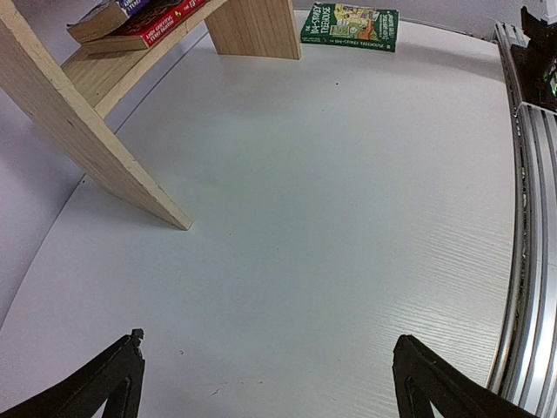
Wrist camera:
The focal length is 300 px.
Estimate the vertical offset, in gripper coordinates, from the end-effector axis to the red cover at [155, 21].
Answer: 0.149 m up.
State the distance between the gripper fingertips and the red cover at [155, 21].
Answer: 0.302 m.
